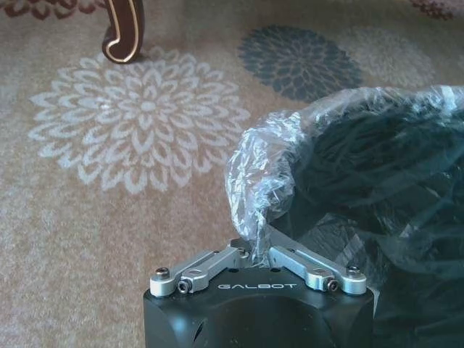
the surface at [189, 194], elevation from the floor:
0.0 inches
